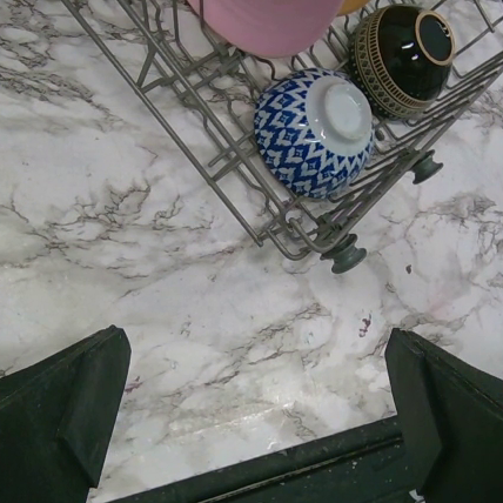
The lateral shift required before the jaws line up with the dark brown bowl located at (403, 42) is 124 mm to the right.
Right now, the pink plate located at (267, 25) is 293 mm from the gripper tips.
